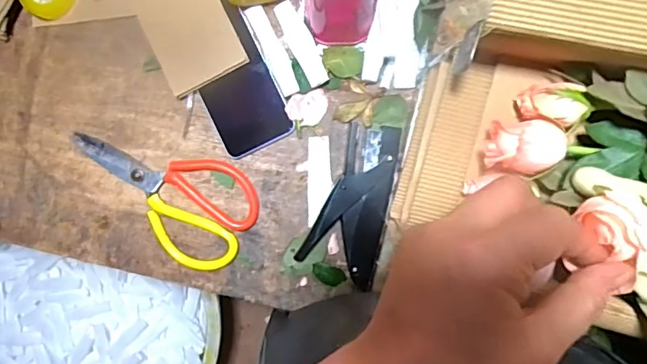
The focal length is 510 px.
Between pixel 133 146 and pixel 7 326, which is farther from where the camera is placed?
pixel 7 326

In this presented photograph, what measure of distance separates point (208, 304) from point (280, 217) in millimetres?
514

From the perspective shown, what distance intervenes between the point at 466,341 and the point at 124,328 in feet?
2.784

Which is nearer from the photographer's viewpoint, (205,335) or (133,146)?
(133,146)

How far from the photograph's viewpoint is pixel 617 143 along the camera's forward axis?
0.337 m

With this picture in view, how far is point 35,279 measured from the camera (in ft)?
3.052

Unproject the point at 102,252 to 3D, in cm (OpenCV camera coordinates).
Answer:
(-23.0, 7.3, 50.5)

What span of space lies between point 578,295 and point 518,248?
47 millimetres

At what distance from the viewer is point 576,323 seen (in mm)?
250

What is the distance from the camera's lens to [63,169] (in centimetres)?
49.9

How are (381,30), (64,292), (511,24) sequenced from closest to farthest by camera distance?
(511,24)
(381,30)
(64,292)

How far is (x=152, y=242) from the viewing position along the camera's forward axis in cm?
50.5

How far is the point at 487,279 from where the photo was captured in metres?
0.231

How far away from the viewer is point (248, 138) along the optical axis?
491mm

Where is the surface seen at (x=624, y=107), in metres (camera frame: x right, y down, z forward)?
(0.177, -0.045, 0.323)

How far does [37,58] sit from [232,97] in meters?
0.209

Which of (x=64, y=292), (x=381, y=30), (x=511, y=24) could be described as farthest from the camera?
(x=64, y=292)

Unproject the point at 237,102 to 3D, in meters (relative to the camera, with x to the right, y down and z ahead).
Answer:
(-0.086, -0.079, 0.490)

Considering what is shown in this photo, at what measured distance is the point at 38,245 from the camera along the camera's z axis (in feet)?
1.650

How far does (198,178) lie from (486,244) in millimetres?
335

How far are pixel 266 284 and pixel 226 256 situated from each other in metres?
0.049

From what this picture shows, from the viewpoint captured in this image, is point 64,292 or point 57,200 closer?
point 57,200

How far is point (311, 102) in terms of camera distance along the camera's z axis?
490 millimetres
